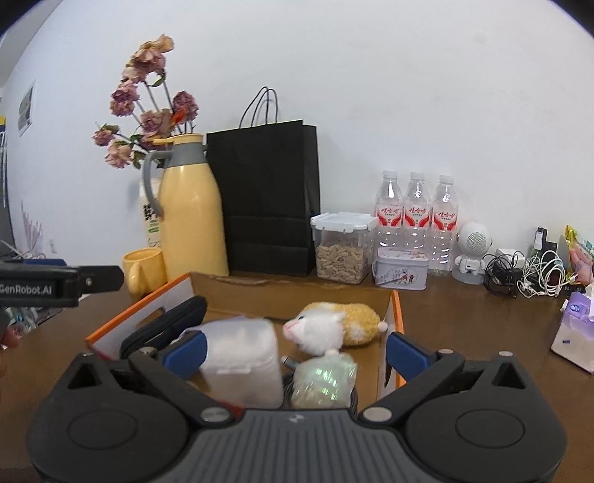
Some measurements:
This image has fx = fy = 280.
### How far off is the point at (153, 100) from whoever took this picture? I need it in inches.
26.5 inches

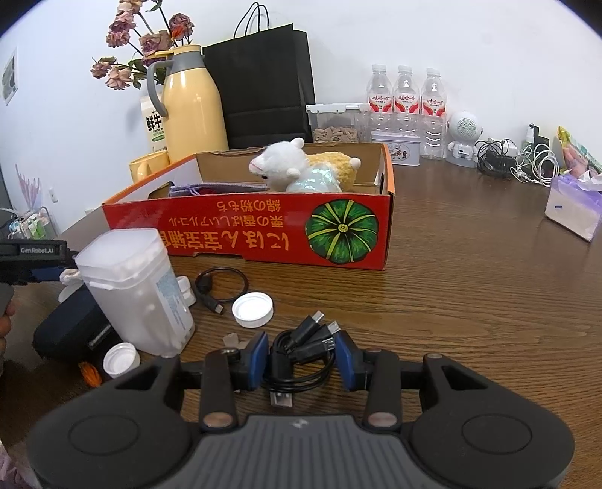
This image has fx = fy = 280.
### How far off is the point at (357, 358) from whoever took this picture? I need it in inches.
3.9 inches

